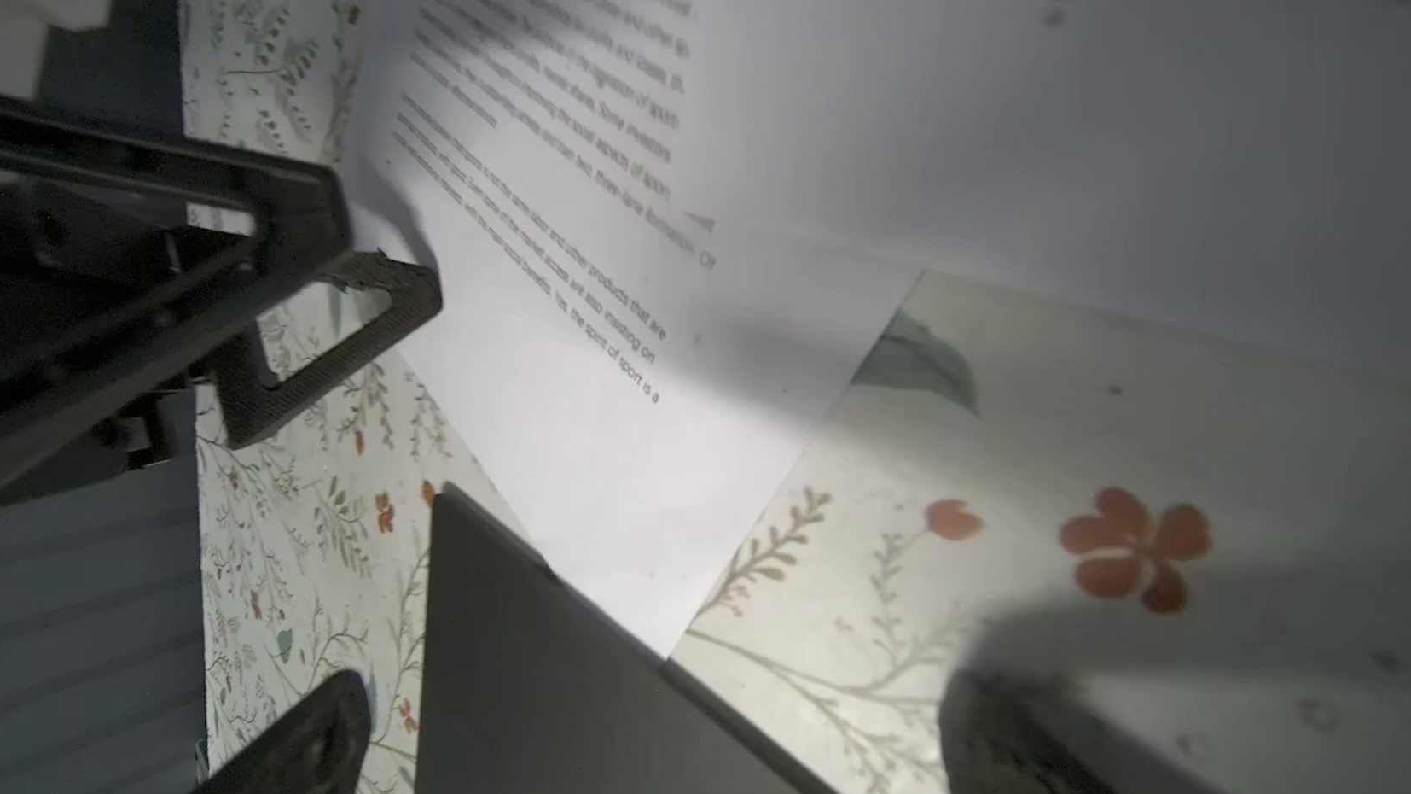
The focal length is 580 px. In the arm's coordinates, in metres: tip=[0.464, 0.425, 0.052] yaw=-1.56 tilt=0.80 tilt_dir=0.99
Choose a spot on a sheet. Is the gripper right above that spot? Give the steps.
Sheet: pixel (643, 348)
Where the gripper would land: (763, 625)
Offset right in the picture ≈ -0.031 m
Offset up in the picture ≈ 0.054 m
Picture right, in the arm's axes = (cos(yaw), sin(yaw)) = (cos(-1.56), sin(-1.56)) = (0.011, -1.000)
Picture up, in the arm's axes = (-sin(yaw), cos(yaw)) = (1.000, 0.011)
Move = offset right × picture right + offset up × picture up = -0.031 × (0.011, -1.000) + 0.054 × (1.000, 0.011) = (0.054, 0.032) m
New position = tip + move = (0.464, 0.425) + (0.054, 0.032) = (0.518, 0.457) m
Distance to move = √(0.054² + 0.032²) = 0.063 m
Lined up (within 0.02 m)? 0.063 ≥ 0.02, so no
